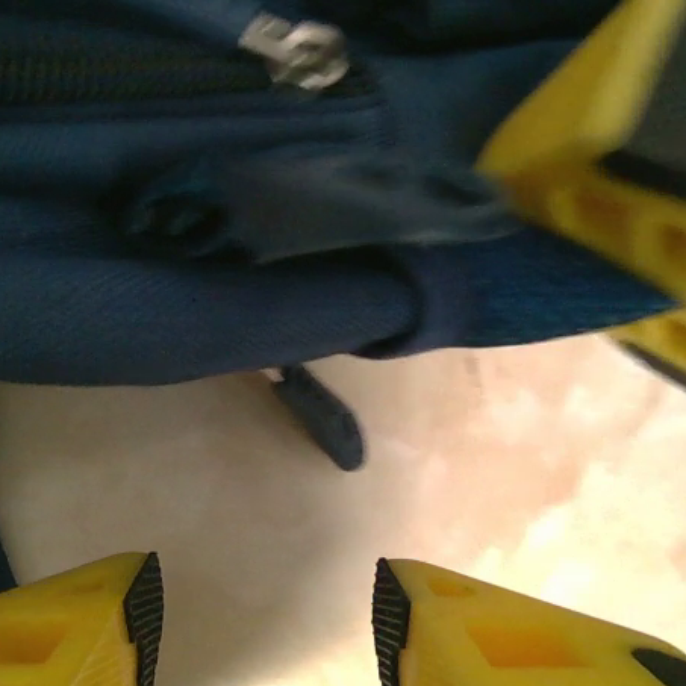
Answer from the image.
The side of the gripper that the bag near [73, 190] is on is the left.
